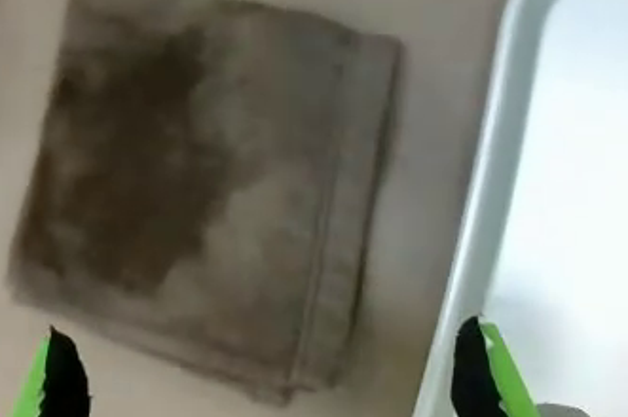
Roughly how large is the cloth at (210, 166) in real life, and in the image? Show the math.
Real span ≈ 17.7 cm
Edges: (166, 359), (249, 0)
Apparent span = √((249 - 166)² + (359 - 0)²) = 368 px
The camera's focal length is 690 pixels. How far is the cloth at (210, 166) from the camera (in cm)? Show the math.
Distance = focal length · real span / apparent span = 690 · 17.7 / 368 = 33.2 cm
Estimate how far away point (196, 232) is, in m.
0.320
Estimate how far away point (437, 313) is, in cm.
27.2
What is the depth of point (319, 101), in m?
0.297
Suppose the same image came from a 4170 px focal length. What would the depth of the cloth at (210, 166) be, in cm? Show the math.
Distance = focal length · real span / apparent span = 4170 · 17.7 / 368 = 200.6 cm
